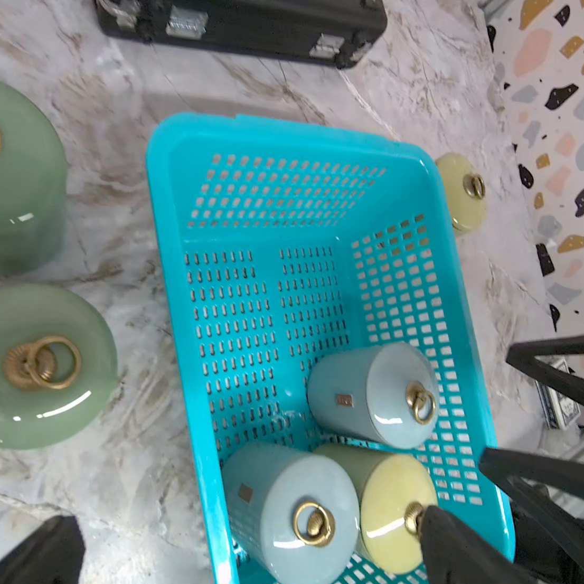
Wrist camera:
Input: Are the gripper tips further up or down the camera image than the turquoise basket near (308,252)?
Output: down
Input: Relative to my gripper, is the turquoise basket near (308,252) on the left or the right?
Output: right
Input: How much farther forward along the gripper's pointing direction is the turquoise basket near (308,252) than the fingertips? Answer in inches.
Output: 11.8 in
